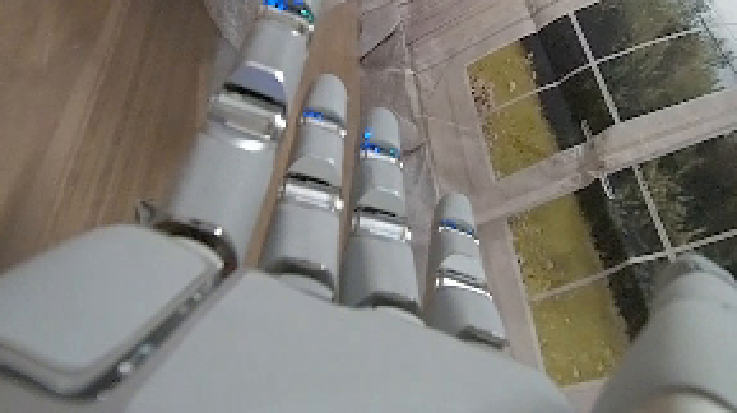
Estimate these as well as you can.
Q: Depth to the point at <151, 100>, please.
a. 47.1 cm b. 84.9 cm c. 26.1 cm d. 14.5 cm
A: c
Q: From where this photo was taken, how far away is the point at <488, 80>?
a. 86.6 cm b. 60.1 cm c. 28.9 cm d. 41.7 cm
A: b
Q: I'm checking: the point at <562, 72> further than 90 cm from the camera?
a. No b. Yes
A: a
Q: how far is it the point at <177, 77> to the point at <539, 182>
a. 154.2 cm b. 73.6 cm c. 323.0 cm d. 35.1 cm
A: d
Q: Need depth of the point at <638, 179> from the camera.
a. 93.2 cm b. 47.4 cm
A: b
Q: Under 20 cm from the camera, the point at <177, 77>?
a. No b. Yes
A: a
